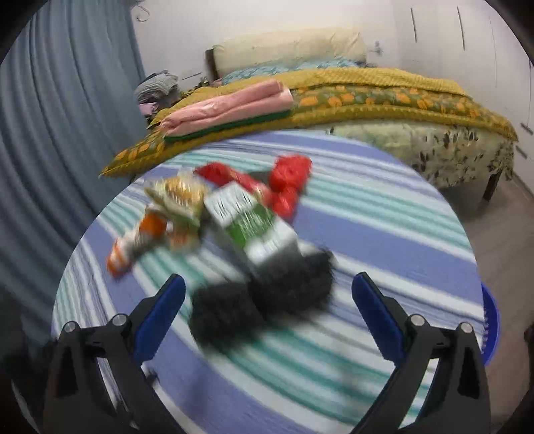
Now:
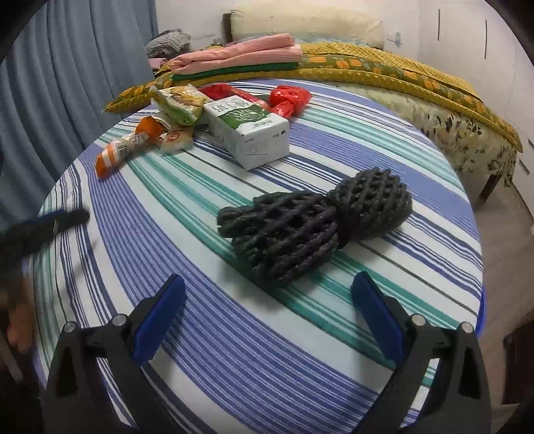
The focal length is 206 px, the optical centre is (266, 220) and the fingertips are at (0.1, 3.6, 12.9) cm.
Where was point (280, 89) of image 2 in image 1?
[279, 167]
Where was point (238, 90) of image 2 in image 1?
[236, 173]
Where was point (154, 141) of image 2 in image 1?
[160, 238]
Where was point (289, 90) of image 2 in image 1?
[289, 166]
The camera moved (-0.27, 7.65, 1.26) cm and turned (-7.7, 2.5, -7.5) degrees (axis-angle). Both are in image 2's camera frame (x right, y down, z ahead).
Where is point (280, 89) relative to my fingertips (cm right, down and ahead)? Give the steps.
Same point in image 1: (279, 167)
Lens distortion: too large to triangulate
Depth ~ 23.7 cm
Right of the camera ~ 1.9 cm
Down from the camera ~ -17.7 cm
From the fingertips = (right, down, depth) - fingertips = (1.9, -17.7, 23.7) - (0.1, 3.6, 12.9) = (1.8, -21.3, 10.8) cm
Would closing now pinch that exact spot? no
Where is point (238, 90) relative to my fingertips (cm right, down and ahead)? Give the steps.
Same point in image 1: (236, 173)
Lens distortion: too large to triangulate
Depth ~ 24.0 cm
Right of the camera ~ -3.9 cm
Down from the camera ~ -17.9 cm
From the fingertips = (right, down, depth) - fingertips = (-3.9, -17.9, 24.0) - (0.1, 3.6, 12.9) = (-4.0, -21.5, 11.1) cm
Would closing now pinch that exact spot? no
